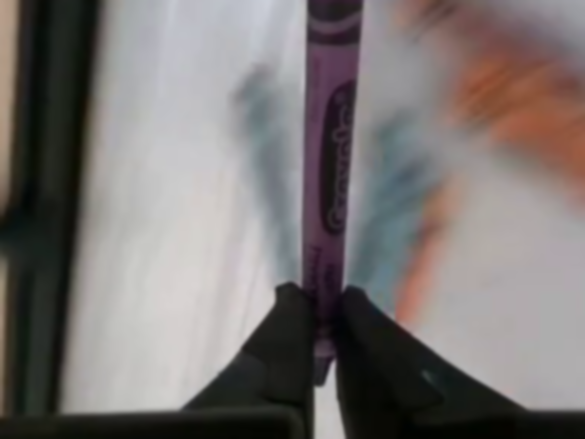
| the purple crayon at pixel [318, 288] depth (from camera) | 10.1 cm |
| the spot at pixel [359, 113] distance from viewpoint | 16.2 cm |
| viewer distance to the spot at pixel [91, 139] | 18.4 cm |
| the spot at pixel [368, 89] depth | 15.9 cm |
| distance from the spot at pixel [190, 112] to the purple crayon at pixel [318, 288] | 9.9 cm |
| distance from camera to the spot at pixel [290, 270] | 18.5 cm |
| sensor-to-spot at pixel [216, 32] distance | 16.3 cm |
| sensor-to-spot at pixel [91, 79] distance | 17.6 cm |
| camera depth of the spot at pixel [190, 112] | 17.4 cm |
